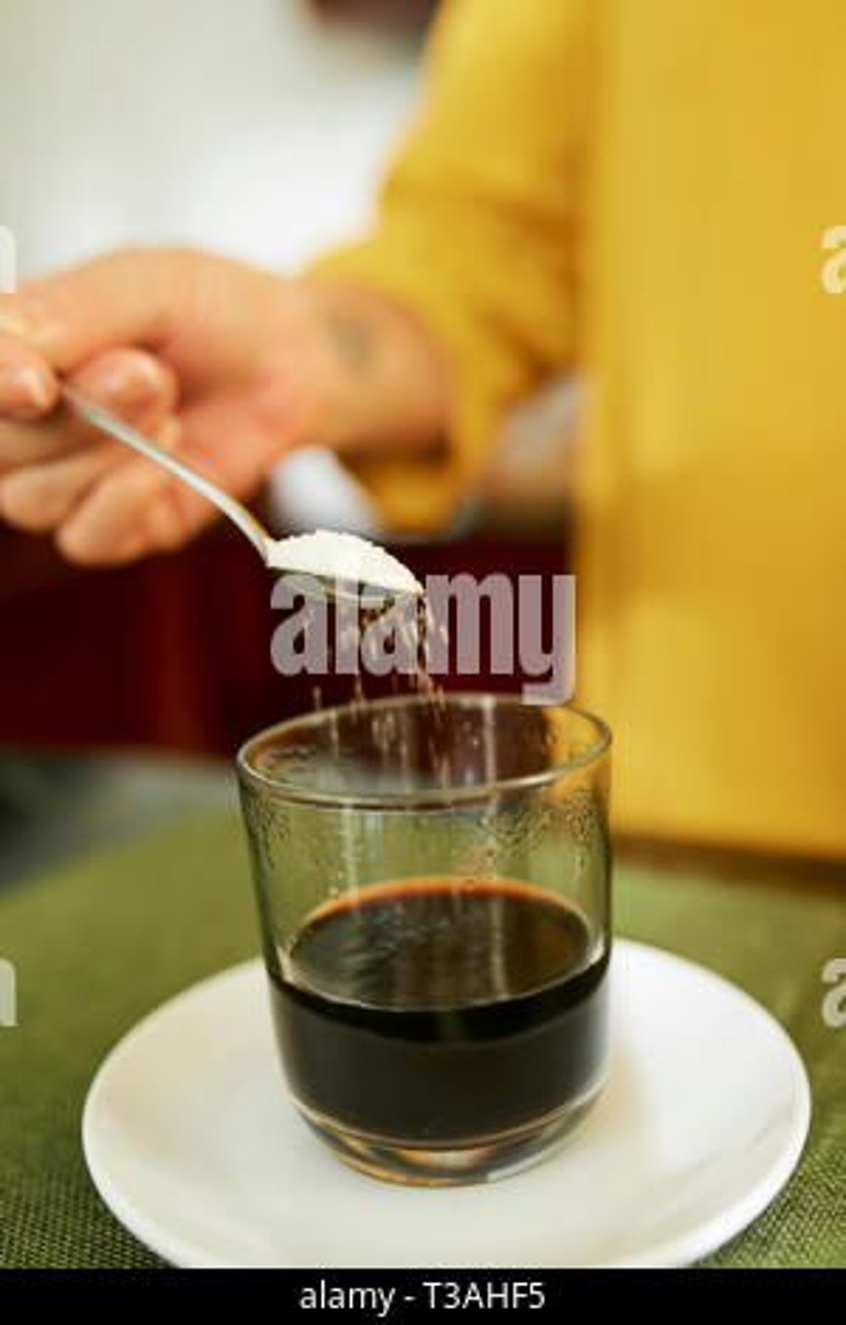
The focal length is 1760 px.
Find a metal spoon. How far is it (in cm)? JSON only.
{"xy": [232, 511], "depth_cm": 40.8}
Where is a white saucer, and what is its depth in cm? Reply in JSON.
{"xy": [568, 1208], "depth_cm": 32.7}
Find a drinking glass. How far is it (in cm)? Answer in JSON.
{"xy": [435, 926], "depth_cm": 36.2}
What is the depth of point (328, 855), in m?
0.346
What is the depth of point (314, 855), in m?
0.347
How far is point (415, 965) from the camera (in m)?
0.350
